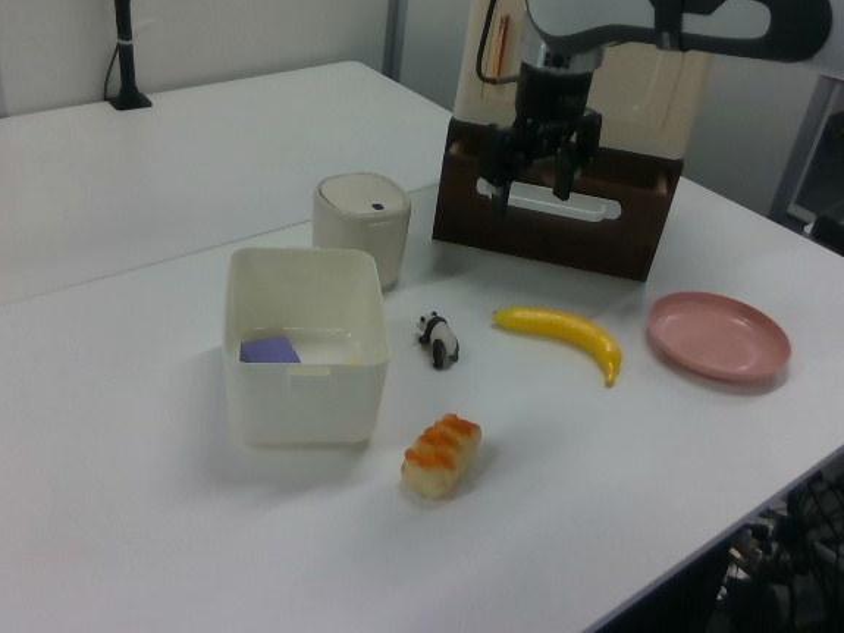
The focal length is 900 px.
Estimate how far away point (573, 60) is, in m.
0.881
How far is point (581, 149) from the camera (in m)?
1.021
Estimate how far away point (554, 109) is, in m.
0.916
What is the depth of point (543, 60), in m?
0.889
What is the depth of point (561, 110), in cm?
91.7
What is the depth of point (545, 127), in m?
0.950
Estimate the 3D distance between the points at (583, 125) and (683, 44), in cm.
30.2
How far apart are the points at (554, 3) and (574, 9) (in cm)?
2.0
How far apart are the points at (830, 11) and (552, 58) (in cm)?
30.2
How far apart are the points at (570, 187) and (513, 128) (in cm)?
12.4
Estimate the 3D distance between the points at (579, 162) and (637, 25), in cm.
30.7
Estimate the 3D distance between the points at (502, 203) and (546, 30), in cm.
25.4
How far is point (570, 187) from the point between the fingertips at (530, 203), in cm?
5.0
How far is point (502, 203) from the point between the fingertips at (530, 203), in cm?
5.1
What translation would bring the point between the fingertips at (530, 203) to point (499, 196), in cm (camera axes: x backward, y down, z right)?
4.3, -0.4, -4.1
